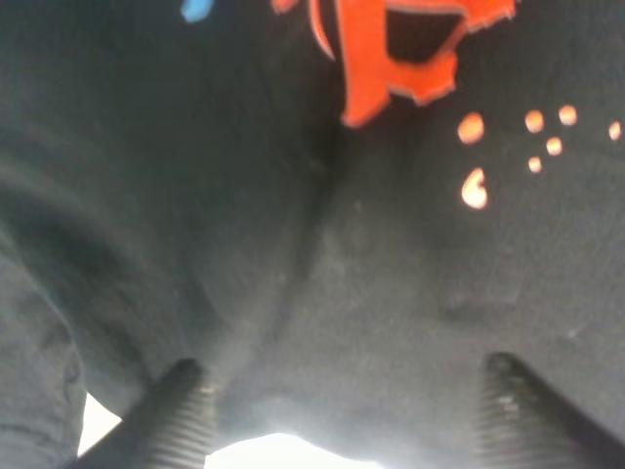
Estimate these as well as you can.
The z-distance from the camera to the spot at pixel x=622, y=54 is 11.7cm.
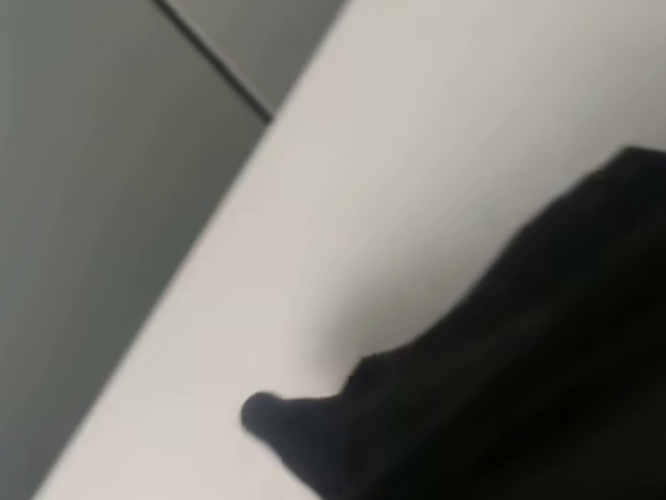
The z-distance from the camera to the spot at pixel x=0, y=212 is 54.7cm.
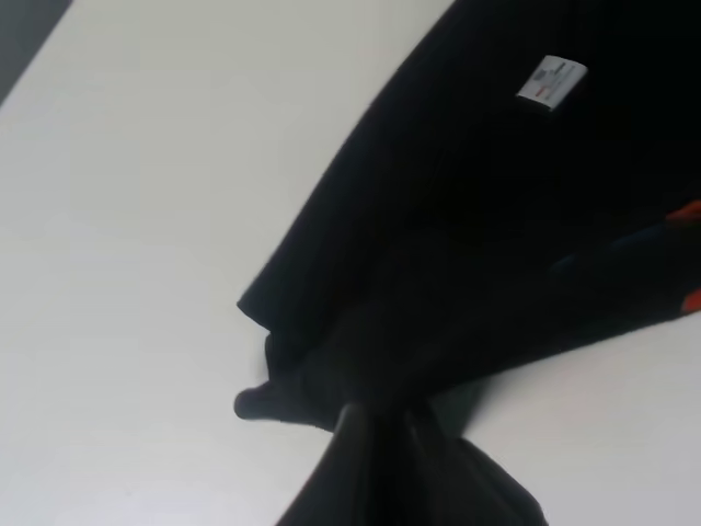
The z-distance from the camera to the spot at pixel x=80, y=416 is 37.6cm.
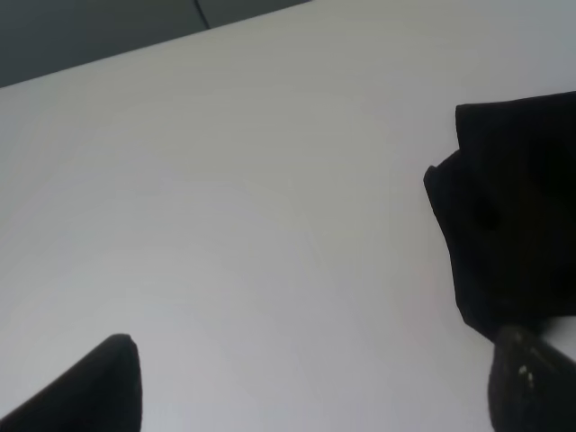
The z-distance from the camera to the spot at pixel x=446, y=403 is 41.7cm.
